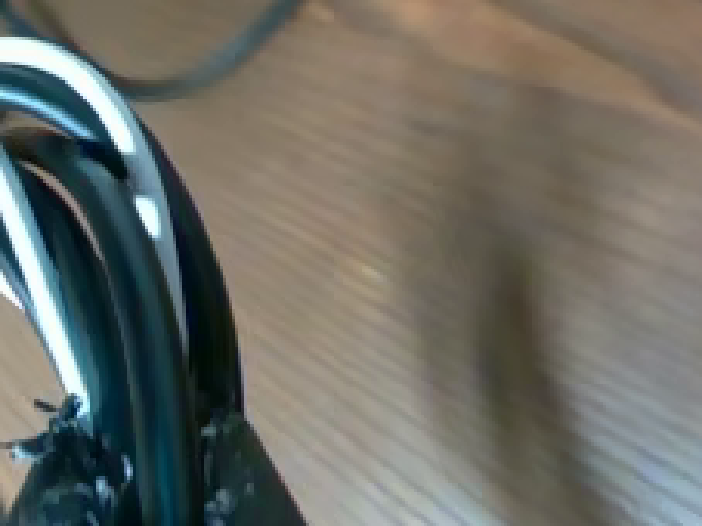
Q1. What is the depth value of the spot at column 419, row 20?
A1. 9.5 inches

Q2. Distance of the spot at column 576, row 508 from camera < 20 inches? Answer yes or no.
A2. yes

Q3. How far into the scene is the spot at column 576, row 440, counting from the camera?
A3. 8.1 inches

Q4. Taking 20 inches as the threshold, is the spot at column 530, row 35 beyond it from the camera? Answer yes or no.
A4. no

Q5. Depth of the spot at column 533, row 295 from the viewer?
A5. 8.5 inches

